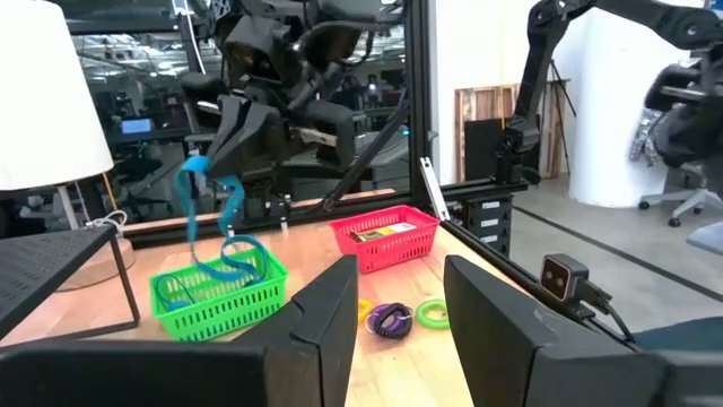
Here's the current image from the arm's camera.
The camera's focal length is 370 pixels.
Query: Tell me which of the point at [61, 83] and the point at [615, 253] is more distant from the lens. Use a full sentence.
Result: Between the point at [61, 83] and the point at [615, 253], the one lying at greater depth is the point at [615, 253].
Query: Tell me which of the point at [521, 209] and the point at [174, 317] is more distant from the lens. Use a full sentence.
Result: Between the point at [521, 209] and the point at [174, 317], the one lying at greater depth is the point at [521, 209].
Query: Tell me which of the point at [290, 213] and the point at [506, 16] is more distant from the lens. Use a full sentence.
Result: Between the point at [290, 213] and the point at [506, 16], the one lying at greater depth is the point at [506, 16].
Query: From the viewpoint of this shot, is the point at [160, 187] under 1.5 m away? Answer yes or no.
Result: No
